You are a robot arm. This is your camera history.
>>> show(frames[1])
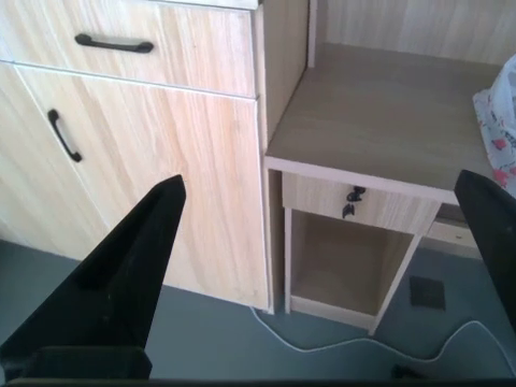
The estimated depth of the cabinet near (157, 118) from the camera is 61.8 cm.
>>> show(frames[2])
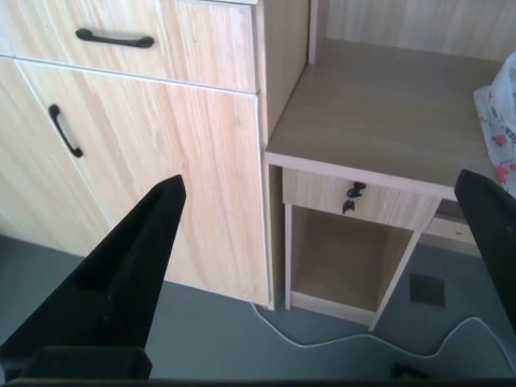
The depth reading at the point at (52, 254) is 129.3 cm.
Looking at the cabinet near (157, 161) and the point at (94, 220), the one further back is the point at (94, 220).
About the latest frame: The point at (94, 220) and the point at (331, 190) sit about 66.1 cm from each other.
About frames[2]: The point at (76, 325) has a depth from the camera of 7.5 cm.
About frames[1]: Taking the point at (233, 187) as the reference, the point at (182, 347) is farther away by 37.1 cm.
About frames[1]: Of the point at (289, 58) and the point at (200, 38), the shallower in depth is the point at (200, 38).
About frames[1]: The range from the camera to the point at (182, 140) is 63.5 cm.
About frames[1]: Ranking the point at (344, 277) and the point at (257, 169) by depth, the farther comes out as the point at (344, 277).
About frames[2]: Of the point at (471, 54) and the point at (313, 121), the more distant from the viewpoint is the point at (471, 54).
